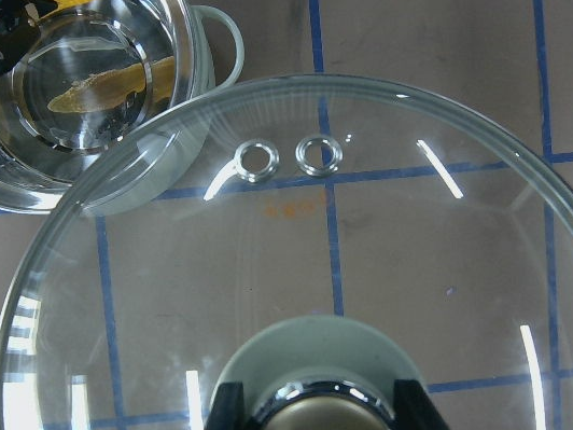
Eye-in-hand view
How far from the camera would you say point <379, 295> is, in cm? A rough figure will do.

52 centimetres.

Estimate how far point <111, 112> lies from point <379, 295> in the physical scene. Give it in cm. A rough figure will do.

32 centimetres.

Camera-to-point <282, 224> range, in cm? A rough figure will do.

49 centimetres.

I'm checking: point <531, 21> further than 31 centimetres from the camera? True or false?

True.

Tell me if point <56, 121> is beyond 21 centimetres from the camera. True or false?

True.

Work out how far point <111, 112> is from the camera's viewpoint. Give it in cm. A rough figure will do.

46 centimetres.

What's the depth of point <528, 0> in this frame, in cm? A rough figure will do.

52 centimetres.

